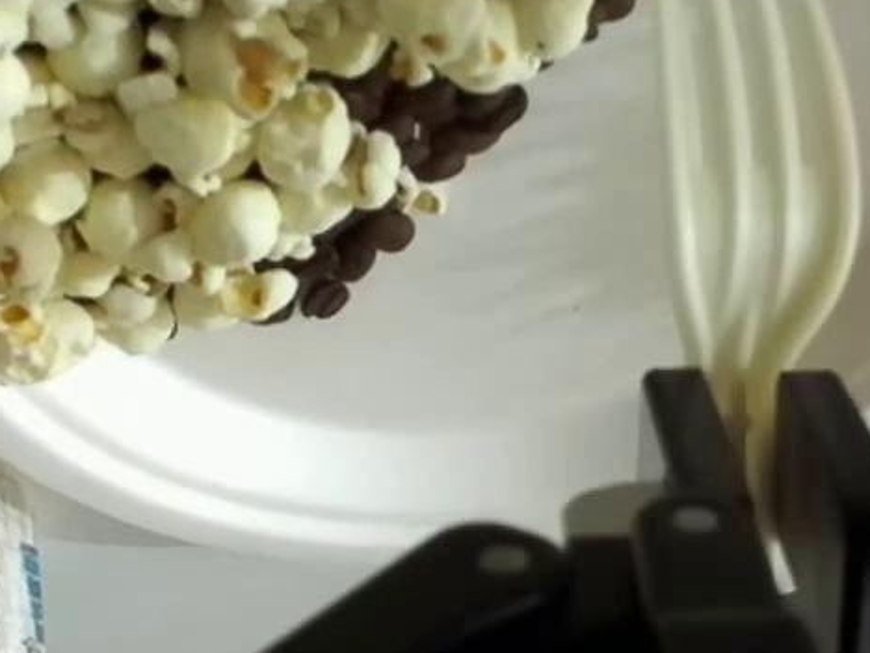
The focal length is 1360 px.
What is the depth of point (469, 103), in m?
0.218
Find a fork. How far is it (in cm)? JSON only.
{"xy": [755, 86], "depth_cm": 17.9}
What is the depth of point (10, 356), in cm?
22.1
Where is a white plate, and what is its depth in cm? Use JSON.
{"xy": [391, 421], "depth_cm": 29.3}
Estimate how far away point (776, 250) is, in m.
0.173
